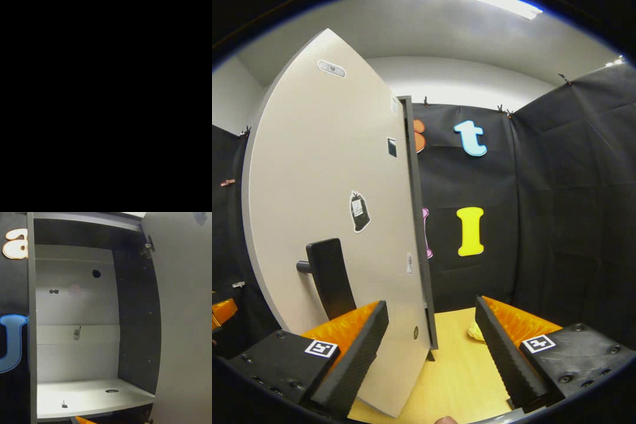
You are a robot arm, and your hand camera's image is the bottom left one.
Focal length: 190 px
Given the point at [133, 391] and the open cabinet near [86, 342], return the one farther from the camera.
Looks like the open cabinet near [86, 342].
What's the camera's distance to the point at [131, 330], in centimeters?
Depth: 69.7 centimeters.
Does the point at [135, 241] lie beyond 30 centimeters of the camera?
yes
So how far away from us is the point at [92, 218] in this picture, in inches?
I'd say 19.2 inches.
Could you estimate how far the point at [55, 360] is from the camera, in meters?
Around 0.650 meters.
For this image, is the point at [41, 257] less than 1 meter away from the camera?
yes
